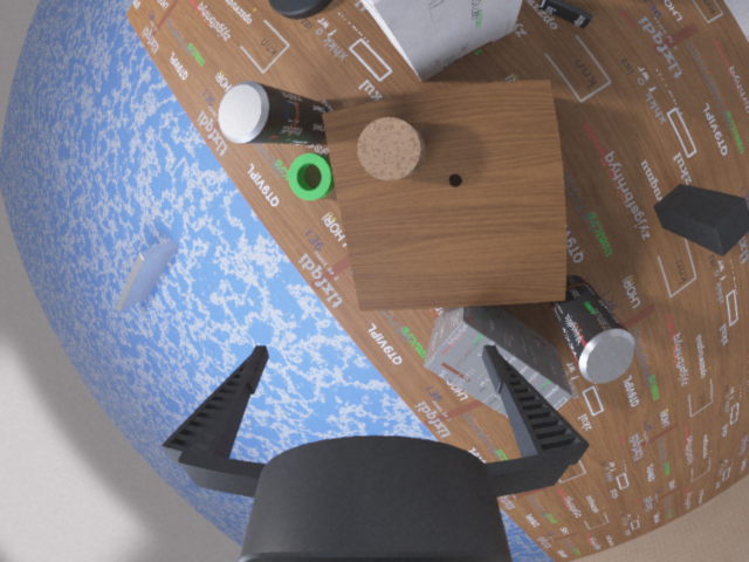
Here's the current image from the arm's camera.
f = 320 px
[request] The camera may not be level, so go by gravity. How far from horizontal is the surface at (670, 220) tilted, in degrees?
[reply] 90°
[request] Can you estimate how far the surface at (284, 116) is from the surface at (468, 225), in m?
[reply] 0.182m
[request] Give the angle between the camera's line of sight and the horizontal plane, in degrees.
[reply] 64°
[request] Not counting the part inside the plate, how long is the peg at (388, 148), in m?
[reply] 0.030m
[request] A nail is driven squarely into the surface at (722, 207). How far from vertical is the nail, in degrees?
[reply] 90°
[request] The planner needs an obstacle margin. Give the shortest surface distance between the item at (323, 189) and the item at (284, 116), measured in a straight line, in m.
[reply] 0.010m
